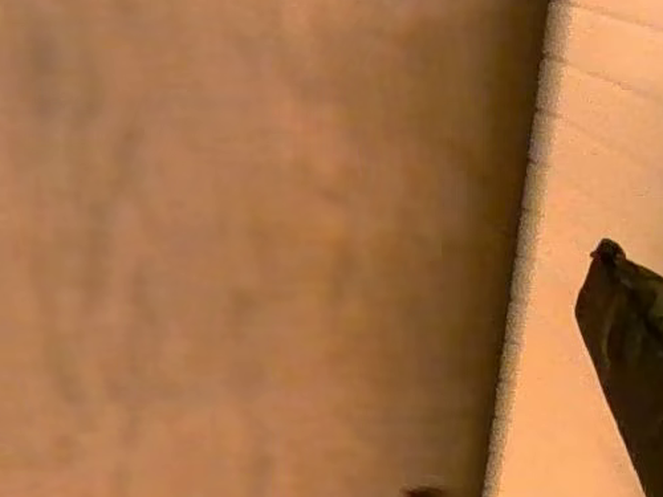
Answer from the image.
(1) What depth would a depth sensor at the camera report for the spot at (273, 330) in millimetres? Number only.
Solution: 488
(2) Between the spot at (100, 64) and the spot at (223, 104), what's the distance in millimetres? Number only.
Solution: 64
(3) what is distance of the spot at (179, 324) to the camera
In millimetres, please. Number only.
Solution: 472
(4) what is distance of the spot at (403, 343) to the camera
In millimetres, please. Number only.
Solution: 514
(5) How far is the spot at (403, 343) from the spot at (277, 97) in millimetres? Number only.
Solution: 168
